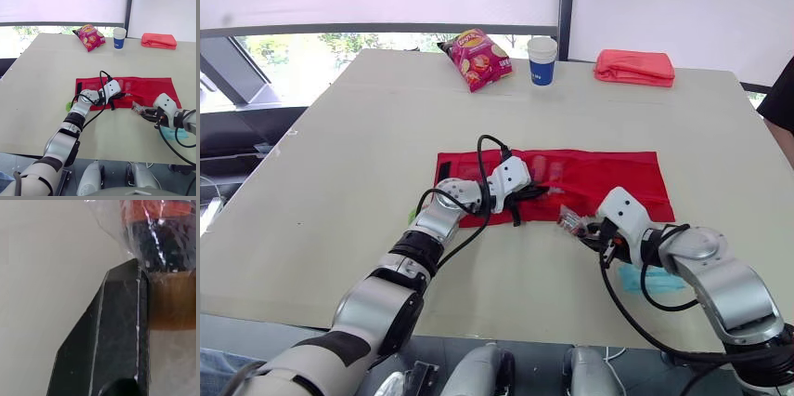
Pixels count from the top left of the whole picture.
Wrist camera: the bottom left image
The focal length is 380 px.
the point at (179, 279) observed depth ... 0.09m
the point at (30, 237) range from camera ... 0.13m
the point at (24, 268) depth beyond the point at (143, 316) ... 0.06m
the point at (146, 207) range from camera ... 0.09m
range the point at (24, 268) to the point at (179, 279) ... 0.06m
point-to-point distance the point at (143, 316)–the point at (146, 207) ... 0.03m
